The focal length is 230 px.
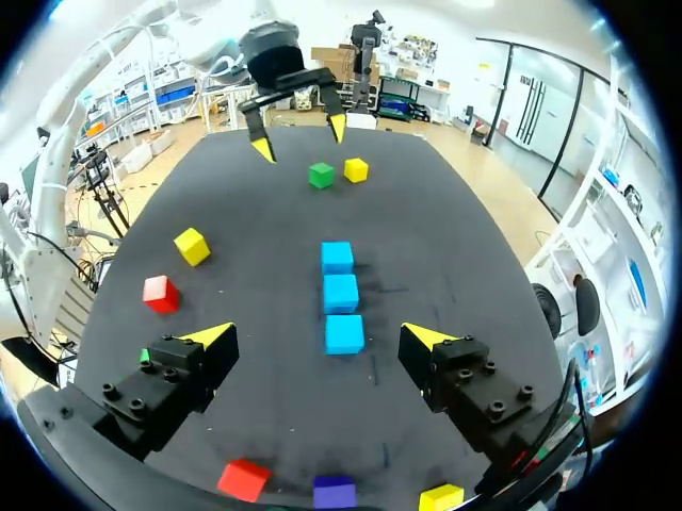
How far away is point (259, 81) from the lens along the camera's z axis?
8.62 inches

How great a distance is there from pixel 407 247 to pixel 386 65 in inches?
170.89

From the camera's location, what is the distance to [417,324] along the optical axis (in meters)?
0.214

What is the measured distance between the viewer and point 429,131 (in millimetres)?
3101

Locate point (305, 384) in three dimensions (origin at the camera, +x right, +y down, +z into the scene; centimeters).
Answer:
(-1.9, 12.1, 17.2)

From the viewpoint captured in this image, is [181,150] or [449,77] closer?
[181,150]

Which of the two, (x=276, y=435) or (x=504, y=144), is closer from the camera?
(x=276, y=435)

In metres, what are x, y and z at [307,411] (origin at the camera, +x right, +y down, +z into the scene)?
(-0.017, 0.140, 0.155)

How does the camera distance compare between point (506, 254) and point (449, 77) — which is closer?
point (506, 254)

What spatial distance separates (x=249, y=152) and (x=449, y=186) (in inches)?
17.27

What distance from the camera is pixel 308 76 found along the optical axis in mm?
230

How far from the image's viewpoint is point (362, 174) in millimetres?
380

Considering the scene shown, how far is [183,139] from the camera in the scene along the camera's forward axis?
2.494 metres

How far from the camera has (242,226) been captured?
0.982 ft

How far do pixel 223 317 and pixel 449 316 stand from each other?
24.6 cm

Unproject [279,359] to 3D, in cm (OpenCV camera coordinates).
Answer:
(-4.4, 10.2, 18.7)

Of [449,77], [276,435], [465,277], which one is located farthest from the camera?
[449,77]

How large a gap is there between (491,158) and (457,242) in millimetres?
3821

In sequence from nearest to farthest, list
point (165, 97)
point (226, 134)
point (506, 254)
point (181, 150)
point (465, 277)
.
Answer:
point (465, 277)
point (506, 254)
point (226, 134)
point (181, 150)
point (165, 97)

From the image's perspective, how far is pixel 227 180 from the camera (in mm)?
378

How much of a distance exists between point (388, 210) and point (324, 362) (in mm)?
242

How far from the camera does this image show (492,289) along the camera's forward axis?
0.243 meters

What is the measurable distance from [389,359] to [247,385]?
5.27 inches
